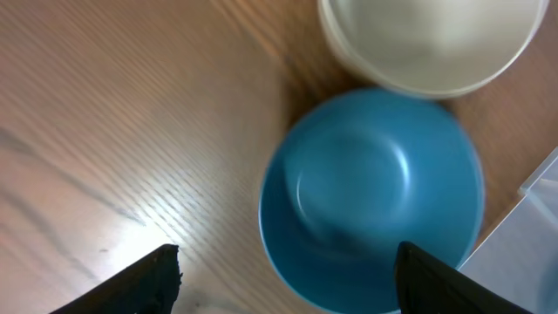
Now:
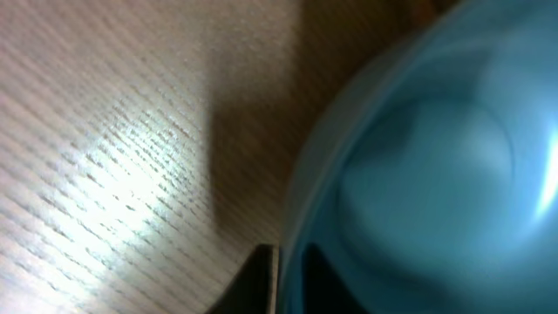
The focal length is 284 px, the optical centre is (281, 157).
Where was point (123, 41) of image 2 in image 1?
[199, 122]
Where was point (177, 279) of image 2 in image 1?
[219, 232]
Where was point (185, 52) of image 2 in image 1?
[224, 125]
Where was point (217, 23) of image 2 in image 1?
[237, 112]
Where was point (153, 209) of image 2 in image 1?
[209, 195]
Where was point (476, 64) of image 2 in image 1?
[352, 122]
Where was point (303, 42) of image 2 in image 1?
[274, 117]
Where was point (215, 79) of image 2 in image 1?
[236, 135]
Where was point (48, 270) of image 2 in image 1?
[162, 225]
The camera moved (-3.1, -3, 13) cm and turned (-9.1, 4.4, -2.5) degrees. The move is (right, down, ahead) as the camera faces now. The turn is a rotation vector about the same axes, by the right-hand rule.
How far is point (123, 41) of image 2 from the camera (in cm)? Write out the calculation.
In image 1: (199, 122)
Lens distortion: small
With the camera's turn undone = (199, 122) rotated by (9.1, -4.4, 2.5) degrees = (174, 69)
Parallax in x = 174 − 123 = 51 px
Pixels from centre = 174 − 281 = -107 px
Depth = (focal length × move right − pixels from centre × move ahead) / parallax = (284 × (-3.1) − (-107) × 13) / 51 = (-880.4 − (-1391)) / 51 = 510.6 / 51 = 10.0 cm
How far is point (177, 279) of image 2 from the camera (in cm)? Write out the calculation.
In image 1: (219, 232)
Lens distortion: small
With the camera's turn undone = (219, 232) rotated by (9.1, -4.4, 2.5) degrees = (196, 183)
Parallax in y = 183 − 279 = -96 px
Pixels from centre = 183 − 157 = 26 px
Depth = (focal length × move down − pixels from centre × move ahead) / parallax = (284 × (-3) − 26 × 13) / (-96) = (-852 − 338) / (-96) = -1190 / (-96) = 12.4 cm
